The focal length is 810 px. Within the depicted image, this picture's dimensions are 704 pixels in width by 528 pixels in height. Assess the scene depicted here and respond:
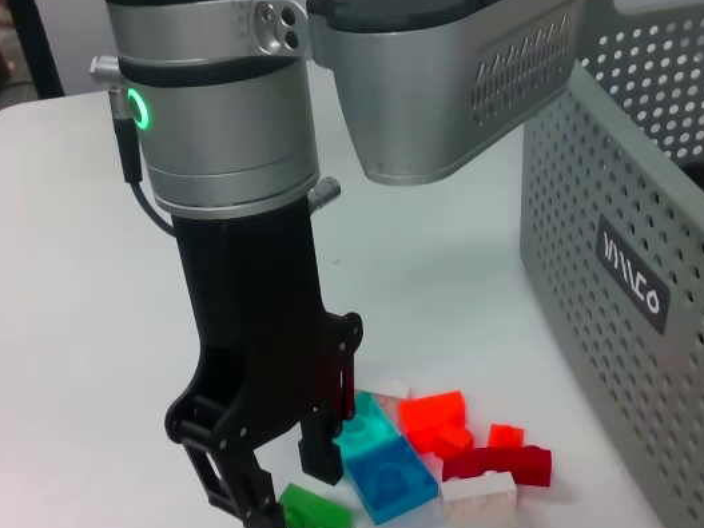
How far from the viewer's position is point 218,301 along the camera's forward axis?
0.260m

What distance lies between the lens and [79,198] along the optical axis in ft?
1.907

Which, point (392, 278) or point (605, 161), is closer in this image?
point (605, 161)

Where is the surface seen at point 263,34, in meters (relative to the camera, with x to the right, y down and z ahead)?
(-0.024, -0.061, 0.216)

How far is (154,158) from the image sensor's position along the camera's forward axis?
241 millimetres

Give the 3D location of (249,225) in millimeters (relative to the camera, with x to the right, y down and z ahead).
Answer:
(-31, -12, 248)

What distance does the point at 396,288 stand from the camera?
479mm

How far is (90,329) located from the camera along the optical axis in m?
0.473

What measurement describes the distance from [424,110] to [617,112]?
0.129 m

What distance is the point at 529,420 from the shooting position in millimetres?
395

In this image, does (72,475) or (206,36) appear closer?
(206,36)

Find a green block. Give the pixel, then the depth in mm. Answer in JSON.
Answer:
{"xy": [319, 516], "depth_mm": 349}

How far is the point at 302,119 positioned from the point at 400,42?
5.7cm

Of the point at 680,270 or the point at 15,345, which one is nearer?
the point at 680,270

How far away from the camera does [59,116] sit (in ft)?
2.236

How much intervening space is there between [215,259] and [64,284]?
0.951 feet

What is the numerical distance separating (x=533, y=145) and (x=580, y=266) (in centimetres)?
7.7

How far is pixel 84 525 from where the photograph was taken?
1.216ft
